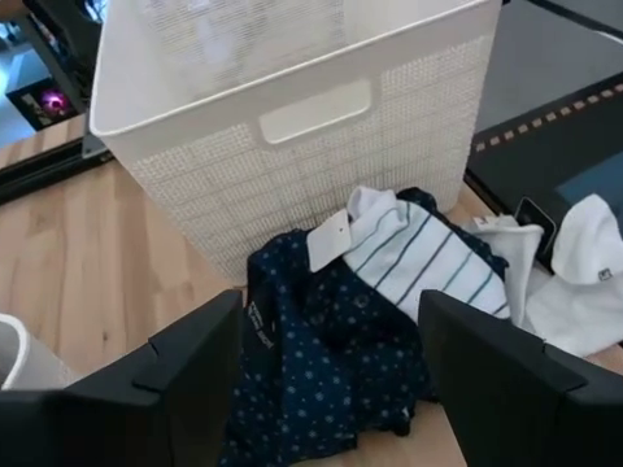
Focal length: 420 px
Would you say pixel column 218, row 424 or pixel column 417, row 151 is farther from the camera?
pixel column 417, row 151
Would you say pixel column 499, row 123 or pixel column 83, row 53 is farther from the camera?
pixel column 499, row 123
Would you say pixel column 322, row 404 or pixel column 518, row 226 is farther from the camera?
pixel column 518, row 226
